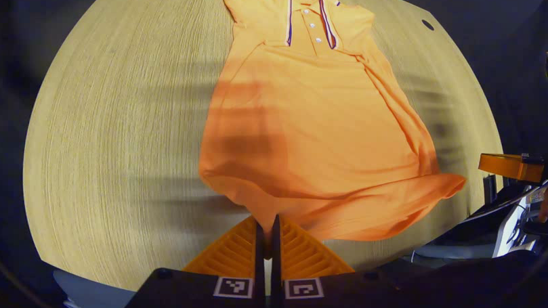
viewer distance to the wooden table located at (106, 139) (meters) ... 0.23
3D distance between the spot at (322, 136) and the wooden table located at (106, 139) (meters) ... 0.30
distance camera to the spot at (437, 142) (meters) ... 0.33
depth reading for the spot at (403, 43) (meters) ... 0.40
